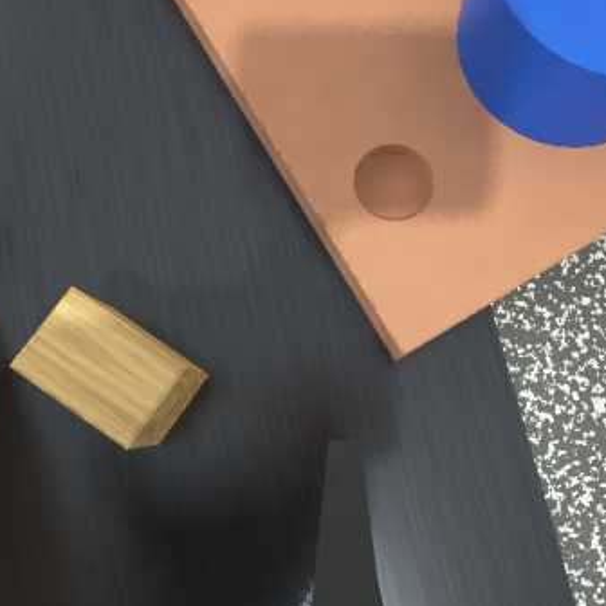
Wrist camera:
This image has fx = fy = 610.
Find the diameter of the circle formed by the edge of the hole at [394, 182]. 2 centimetres
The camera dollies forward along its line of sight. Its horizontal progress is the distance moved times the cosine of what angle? 79 degrees
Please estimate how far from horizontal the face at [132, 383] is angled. 0 degrees
